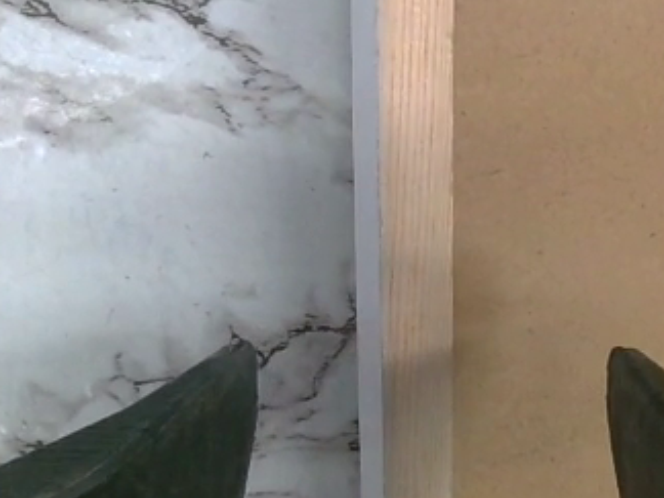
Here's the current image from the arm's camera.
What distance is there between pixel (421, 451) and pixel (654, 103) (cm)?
9.2
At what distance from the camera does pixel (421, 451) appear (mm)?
165
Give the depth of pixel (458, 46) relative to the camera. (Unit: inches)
6.3
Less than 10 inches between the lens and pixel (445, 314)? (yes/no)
yes
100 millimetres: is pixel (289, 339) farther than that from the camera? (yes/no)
yes
